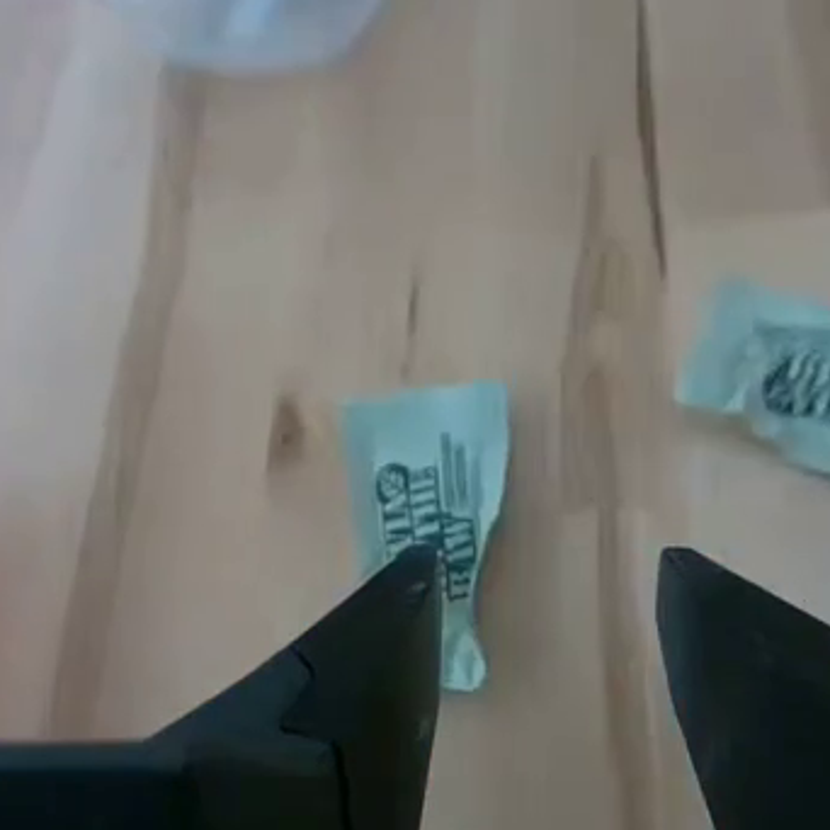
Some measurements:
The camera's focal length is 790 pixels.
Operator: How long is a straight line from the fingertips to the pale green packet seen at (x=433, y=508), in centimeters? Digits only.
Robot: 4.6
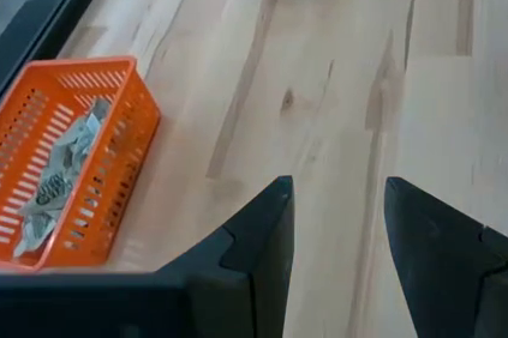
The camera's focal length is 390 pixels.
Operator: How long is a straight line from the fingertips to the basket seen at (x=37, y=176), in centimeters? Digits only.
Robot: 30.1
